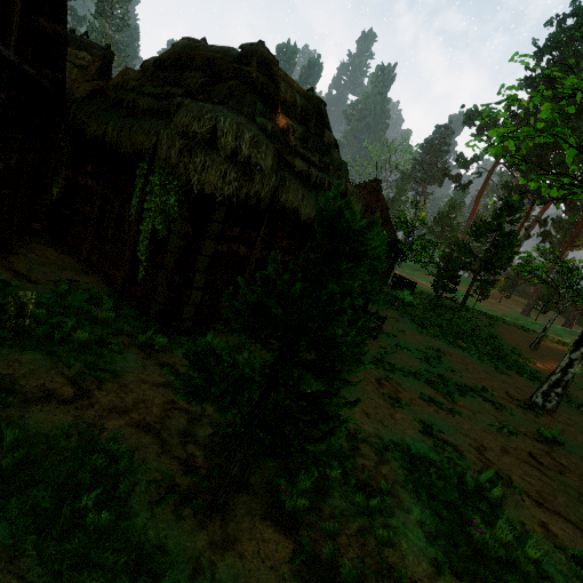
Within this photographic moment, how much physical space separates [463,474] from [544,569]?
1.89 m

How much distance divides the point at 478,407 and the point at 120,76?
546 inches

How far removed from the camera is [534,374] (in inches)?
742

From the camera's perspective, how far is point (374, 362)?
12.2 meters

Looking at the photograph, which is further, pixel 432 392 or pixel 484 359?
pixel 484 359

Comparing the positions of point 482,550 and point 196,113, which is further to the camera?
point 196,113

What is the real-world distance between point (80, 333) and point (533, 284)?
7089cm

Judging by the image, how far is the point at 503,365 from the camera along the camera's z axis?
17784mm

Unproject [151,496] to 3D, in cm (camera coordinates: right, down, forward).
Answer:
(-155, 227, 382)

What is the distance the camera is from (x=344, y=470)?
18.4ft

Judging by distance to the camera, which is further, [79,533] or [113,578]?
[79,533]

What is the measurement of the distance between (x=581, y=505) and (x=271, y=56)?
39.8 feet

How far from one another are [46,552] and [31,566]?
13 centimetres

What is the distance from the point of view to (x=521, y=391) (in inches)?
554

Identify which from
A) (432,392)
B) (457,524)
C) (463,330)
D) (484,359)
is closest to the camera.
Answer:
(457,524)

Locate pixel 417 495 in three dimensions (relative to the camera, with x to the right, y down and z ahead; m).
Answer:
(2.03, 3.30, 5.73)

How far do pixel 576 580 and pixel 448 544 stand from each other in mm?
2135

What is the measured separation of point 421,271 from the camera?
59302mm

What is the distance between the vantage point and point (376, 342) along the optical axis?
1459 centimetres

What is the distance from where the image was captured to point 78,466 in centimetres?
381

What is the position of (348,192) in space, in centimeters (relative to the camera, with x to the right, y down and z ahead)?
(161, -279, 1083)

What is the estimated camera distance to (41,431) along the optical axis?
4.07 m

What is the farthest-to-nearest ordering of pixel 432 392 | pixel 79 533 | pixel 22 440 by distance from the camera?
pixel 432 392 → pixel 22 440 → pixel 79 533
